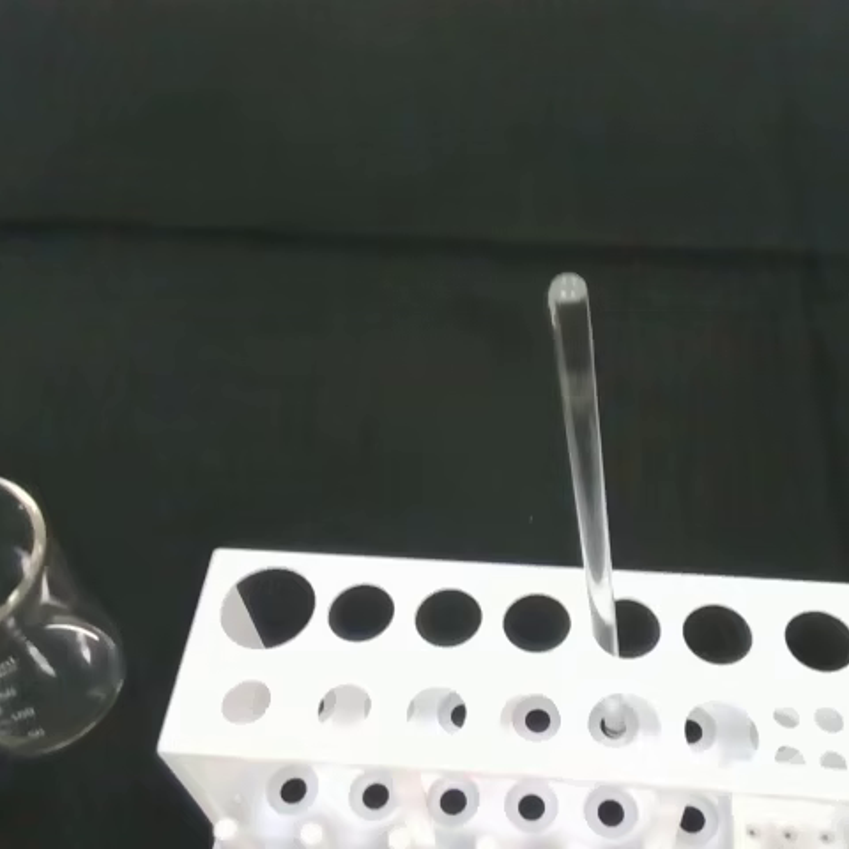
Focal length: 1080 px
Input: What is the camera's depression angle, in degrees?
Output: 53
